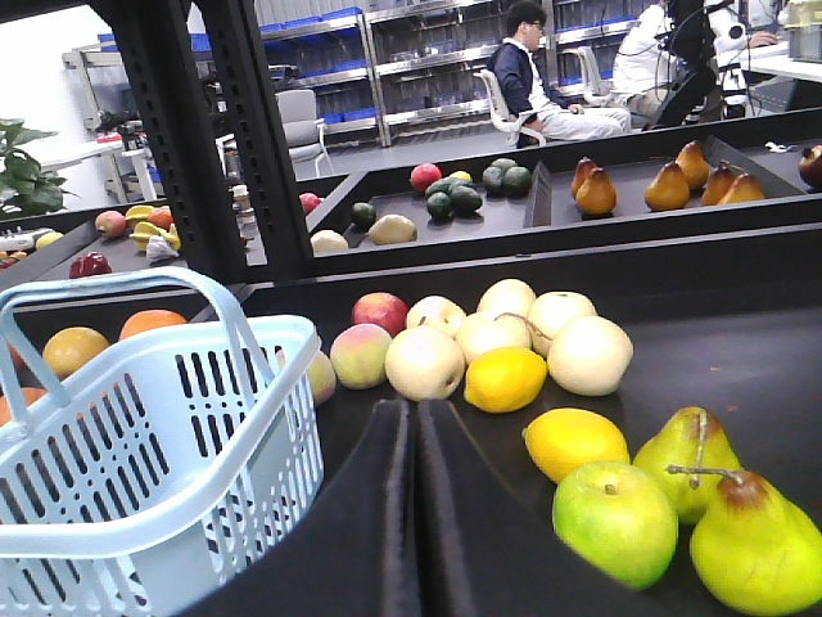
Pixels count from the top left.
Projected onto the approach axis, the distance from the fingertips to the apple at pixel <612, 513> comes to 222 mm.
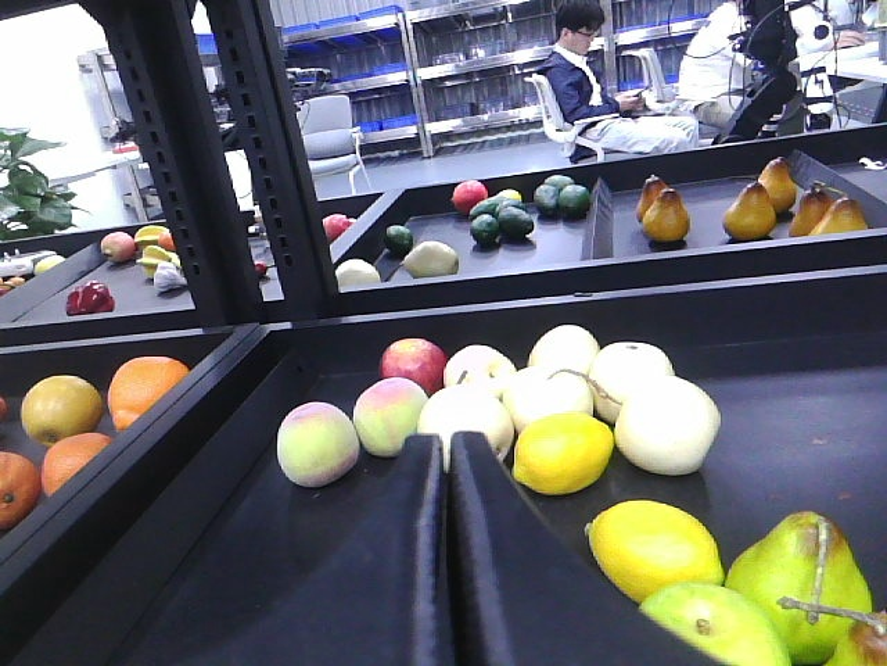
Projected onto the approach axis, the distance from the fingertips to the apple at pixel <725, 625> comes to 165 mm.
